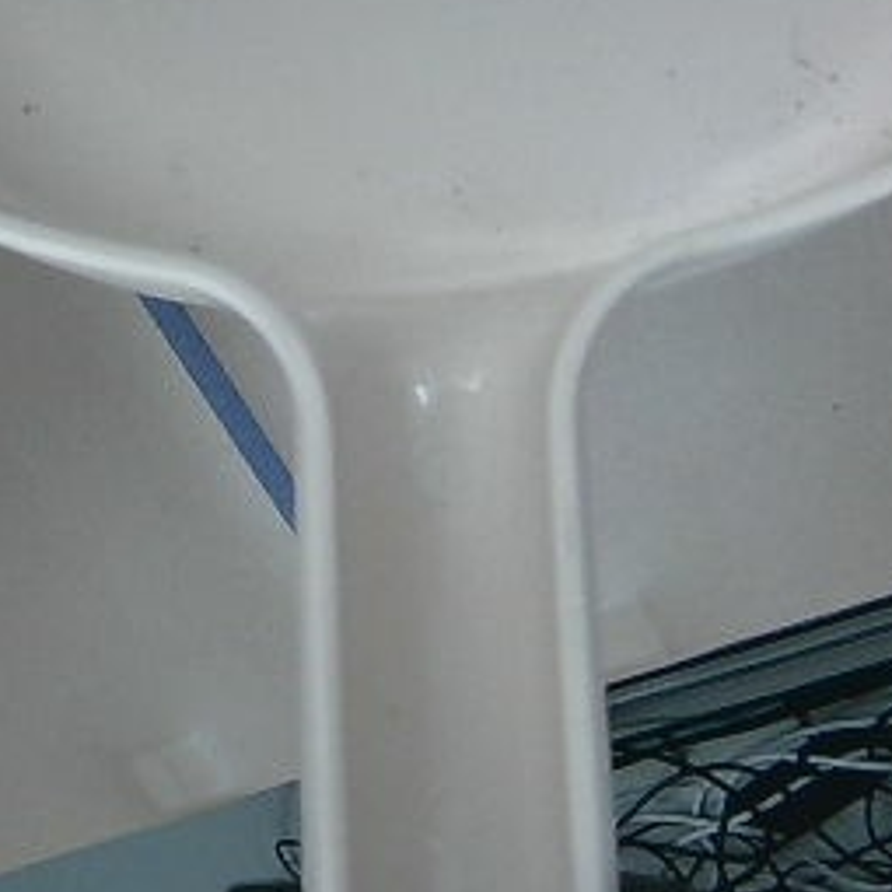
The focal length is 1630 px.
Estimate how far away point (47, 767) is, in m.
0.638
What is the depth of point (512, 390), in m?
0.170
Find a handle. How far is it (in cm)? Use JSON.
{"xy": [456, 743], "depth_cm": 15.5}
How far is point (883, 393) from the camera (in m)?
0.494
